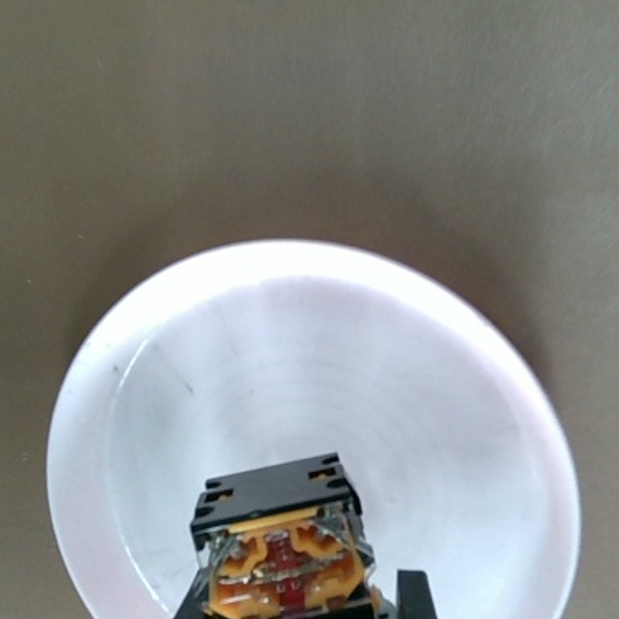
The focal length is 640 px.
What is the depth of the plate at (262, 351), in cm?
21.8
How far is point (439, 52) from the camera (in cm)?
19.1
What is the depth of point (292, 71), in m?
0.200
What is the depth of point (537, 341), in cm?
20.7
